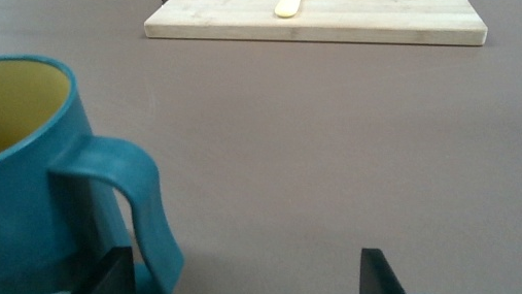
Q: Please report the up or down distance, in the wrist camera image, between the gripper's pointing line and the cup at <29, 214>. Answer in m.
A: up by 0.038
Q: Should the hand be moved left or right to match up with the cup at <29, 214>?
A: left
